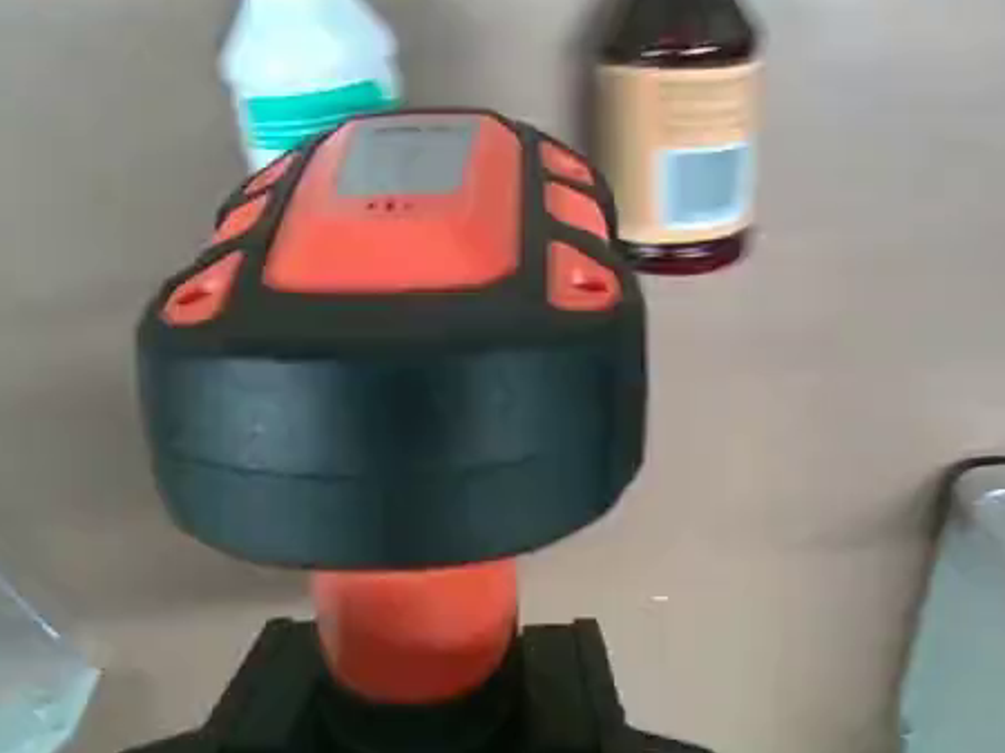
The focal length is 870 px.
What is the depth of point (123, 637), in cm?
37.6
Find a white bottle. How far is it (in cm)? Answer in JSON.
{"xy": [309, 52], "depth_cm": 21.7}
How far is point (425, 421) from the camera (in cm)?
8.1
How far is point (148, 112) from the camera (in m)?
0.264
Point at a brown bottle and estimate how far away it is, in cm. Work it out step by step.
Location: (675, 90)
Edges: (599, 79), (755, 79)
Apparent size = 755 - 599 = 156 px
Actual size ≈ 4.1 cm
Depth = focal length · actual size / apparent size = 870 · 4.1 / 156 = 22.9 cm
